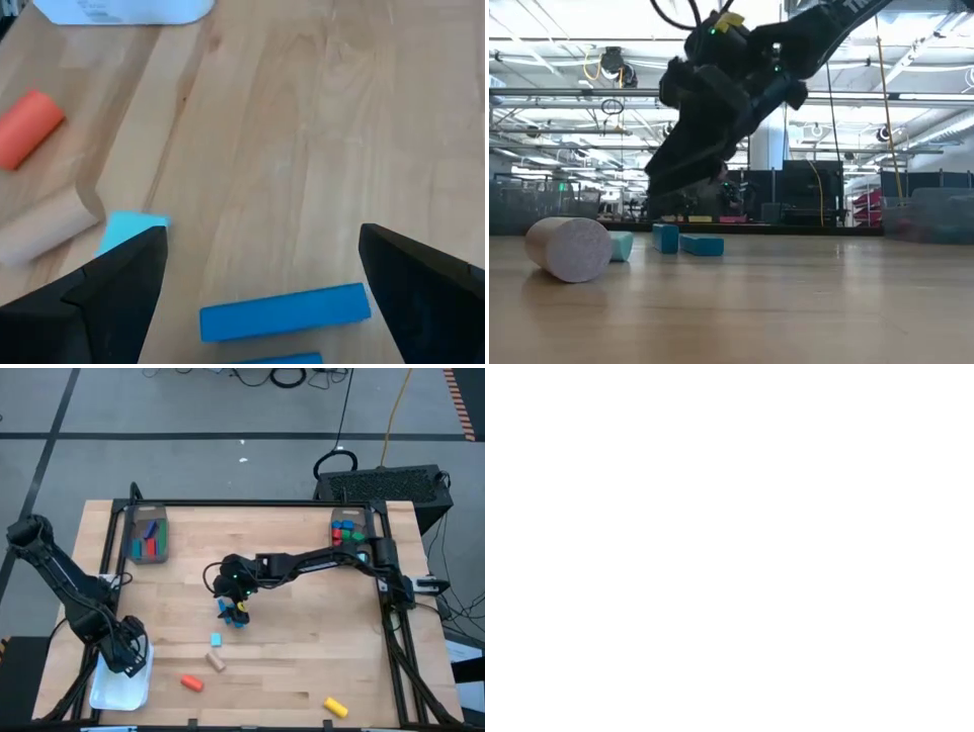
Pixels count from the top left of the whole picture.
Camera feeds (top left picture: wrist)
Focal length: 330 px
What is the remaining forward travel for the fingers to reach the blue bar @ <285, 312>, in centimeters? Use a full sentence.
Measured along the approach axis, the fingertips are short of the blue bar @ <285, 312> by 2.2 cm.
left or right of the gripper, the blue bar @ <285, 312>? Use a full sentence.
In the photo, the blue bar @ <285, 312> is found to the right of the gripper.
